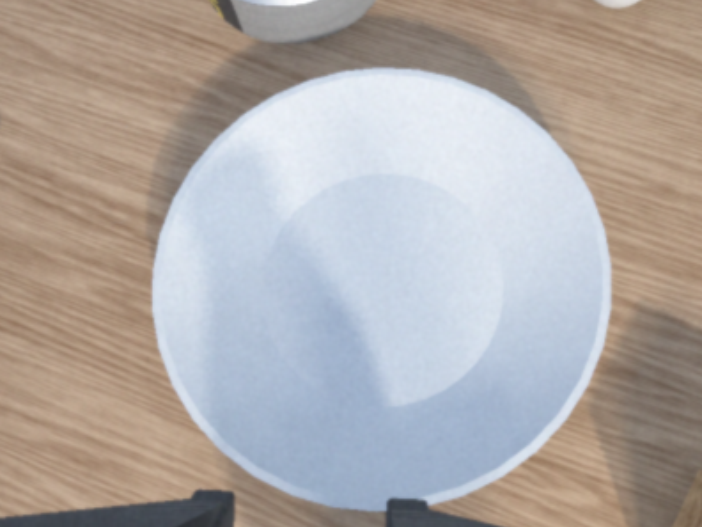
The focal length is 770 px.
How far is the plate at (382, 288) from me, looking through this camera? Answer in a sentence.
Seen from the camera, the plate at (382, 288) lies at a depth of 0.298 metres.

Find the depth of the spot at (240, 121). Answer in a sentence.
Relative to the camera, the spot at (240, 121) sits at a depth of 0.302 metres.

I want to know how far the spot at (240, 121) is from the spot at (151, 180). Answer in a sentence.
The straight-line distance between the spot at (240, 121) and the spot at (151, 180) is 0.051 metres.

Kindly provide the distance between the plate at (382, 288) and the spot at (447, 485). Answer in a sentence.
From the plate at (382, 288) to the spot at (447, 485) it is 0.079 metres.

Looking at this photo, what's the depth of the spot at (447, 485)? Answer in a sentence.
The spot at (447, 485) lies at roughly 0.255 metres from the camera.

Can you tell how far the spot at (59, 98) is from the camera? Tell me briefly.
The spot at (59, 98) is at a depth of 0.342 metres.

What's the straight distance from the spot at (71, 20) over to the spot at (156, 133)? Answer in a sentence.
The segment joining the spot at (71, 20) and the spot at (156, 133) has a length of 0.073 metres.

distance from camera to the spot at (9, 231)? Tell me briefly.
The depth at the spot at (9, 231) is 0.325 metres.

